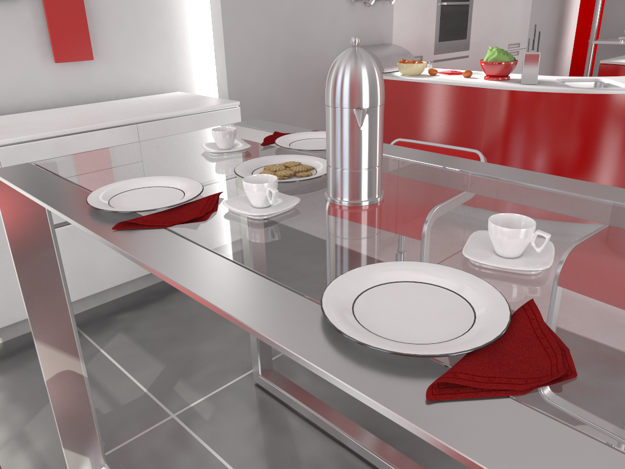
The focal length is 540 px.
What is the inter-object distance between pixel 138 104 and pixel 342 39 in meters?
1.74

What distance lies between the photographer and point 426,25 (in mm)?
4621

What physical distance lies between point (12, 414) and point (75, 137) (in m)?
1.14

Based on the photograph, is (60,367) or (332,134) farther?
(60,367)

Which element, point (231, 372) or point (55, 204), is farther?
point (231, 372)

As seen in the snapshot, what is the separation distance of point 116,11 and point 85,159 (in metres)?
2.01

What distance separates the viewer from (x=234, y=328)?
2.46 m

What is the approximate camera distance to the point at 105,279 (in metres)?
2.61

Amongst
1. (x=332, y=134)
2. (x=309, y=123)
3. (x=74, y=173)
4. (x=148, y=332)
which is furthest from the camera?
(x=309, y=123)

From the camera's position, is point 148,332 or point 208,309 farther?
point 208,309

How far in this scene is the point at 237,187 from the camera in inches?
43.3

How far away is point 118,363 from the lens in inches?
87.9

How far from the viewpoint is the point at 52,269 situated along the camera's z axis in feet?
4.57

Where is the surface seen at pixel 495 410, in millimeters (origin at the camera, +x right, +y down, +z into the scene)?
(162, 156, 480)

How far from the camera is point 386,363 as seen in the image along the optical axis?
547mm

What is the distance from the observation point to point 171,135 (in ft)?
5.14

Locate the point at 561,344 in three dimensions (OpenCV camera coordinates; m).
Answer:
(0.26, 0.12, 0.57)

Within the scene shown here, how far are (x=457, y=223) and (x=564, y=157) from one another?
2596 millimetres

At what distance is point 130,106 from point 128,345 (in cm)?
125

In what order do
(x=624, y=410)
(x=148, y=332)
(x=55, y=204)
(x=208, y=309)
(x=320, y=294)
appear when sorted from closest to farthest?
(x=624, y=410) < (x=320, y=294) < (x=55, y=204) < (x=148, y=332) < (x=208, y=309)

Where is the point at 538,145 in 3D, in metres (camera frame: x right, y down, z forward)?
(1.33, -0.52, 3.18)

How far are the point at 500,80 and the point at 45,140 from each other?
2.63 m

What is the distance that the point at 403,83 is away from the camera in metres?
3.67
